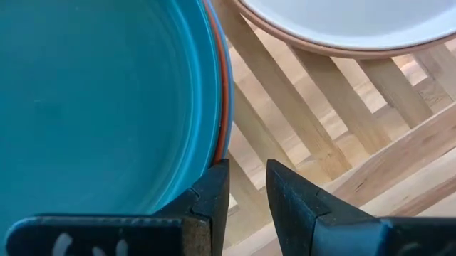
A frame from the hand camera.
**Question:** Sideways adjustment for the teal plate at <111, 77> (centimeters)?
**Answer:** Left 7.7 centimeters.

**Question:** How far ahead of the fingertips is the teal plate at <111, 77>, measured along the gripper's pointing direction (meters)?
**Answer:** 0.036 meters.

